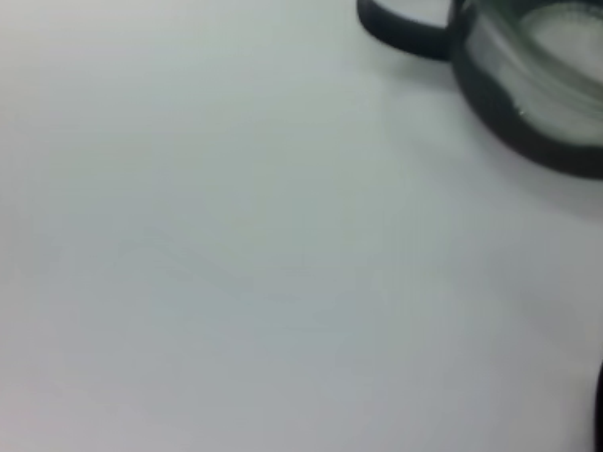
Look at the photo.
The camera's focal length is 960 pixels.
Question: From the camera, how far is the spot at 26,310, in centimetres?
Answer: 22.7

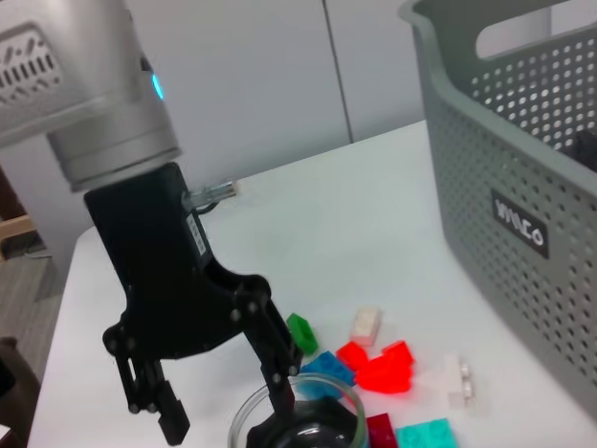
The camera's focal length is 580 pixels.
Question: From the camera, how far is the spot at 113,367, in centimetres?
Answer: 46.9

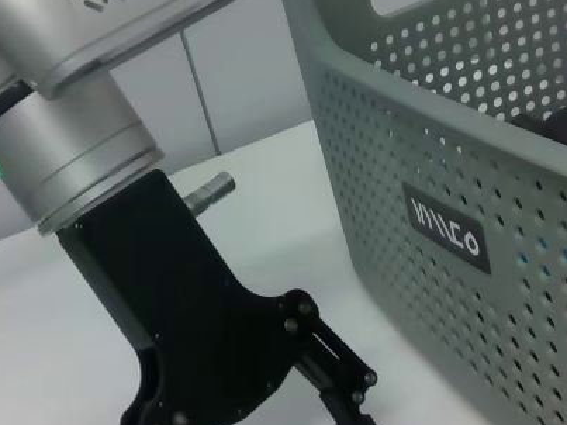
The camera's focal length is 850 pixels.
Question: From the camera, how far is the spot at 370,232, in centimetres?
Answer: 42.1

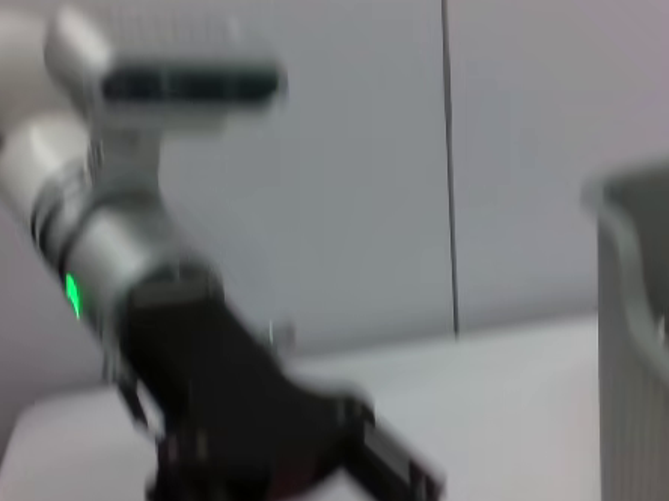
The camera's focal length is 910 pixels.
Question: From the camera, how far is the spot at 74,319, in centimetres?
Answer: 69.7

